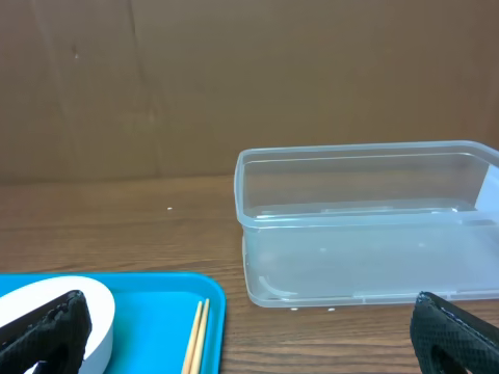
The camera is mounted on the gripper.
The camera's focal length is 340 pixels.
**What lateral correction lines the TCP up with the tub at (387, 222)? In cm, please. Reply in plain English.**
The left-right offset of the tub with respect to the end effector is 11.5 cm to the right.

**Along the approach vector, what's the offset from the TCP to the tub? In cm, please. Reply in plain English.**
Ignoring sideways offset, the tub is ahead of the fingertips along the approach axis by 17.2 cm.

